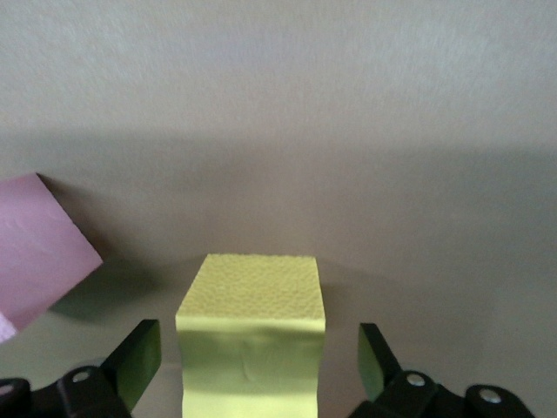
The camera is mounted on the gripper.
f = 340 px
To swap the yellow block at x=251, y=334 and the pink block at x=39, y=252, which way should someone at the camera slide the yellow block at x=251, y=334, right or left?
Left
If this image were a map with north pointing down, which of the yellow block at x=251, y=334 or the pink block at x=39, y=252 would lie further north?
The yellow block
